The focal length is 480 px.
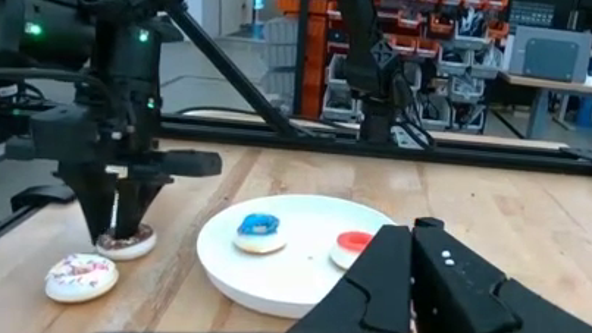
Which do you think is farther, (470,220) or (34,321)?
(470,220)

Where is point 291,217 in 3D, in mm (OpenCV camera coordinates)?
(-3, 53, 504)

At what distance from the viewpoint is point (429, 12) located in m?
2.001

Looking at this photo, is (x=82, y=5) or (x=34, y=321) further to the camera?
(x=82, y=5)

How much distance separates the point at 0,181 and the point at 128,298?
227.2 centimetres

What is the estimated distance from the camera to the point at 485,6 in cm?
191.5

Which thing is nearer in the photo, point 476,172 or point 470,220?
point 470,220

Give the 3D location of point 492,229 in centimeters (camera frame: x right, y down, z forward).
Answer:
(22.3, 7.2, 51.6)

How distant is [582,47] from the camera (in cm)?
186.0

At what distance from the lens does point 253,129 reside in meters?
0.762

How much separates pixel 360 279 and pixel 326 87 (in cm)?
238.6

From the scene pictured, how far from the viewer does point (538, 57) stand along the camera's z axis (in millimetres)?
1930

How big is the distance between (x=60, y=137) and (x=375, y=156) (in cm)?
45.3

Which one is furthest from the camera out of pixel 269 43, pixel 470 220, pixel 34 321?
pixel 269 43

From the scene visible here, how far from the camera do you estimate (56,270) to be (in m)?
0.393

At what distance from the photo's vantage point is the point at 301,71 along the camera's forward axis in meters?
2.417

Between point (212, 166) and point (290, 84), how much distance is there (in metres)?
2.185

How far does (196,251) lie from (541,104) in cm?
225.0

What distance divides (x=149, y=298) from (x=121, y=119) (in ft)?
0.468

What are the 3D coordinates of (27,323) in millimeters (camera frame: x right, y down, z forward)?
(-186, 110, 363)

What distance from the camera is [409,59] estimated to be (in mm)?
2013

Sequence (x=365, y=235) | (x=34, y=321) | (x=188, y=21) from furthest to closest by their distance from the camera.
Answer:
1. (x=188, y=21)
2. (x=365, y=235)
3. (x=34, y=321)

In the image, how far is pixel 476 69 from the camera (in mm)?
1937
